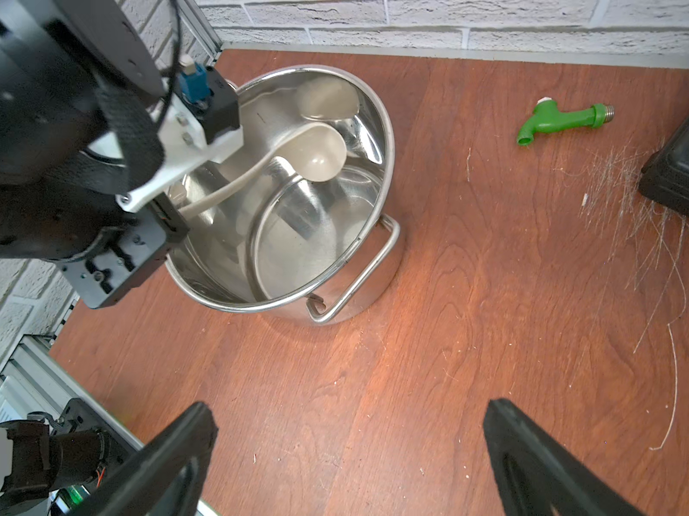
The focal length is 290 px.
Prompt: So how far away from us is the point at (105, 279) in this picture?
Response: The point at (105, 279) sits about 0.196 m away.

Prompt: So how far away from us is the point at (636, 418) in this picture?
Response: The point at (636, 418) sits about 0.277 m away.

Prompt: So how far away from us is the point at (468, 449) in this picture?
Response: The point at (468, 449) sits about 0.310 m away.

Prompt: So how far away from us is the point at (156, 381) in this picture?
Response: The point at (156, 381) sits about 0.457 m away.

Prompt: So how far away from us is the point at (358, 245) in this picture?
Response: The point at (358, 245) sits about 0.254 m away.

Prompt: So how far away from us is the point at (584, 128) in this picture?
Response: The point at (584, 128) sits about 0.378 m away.

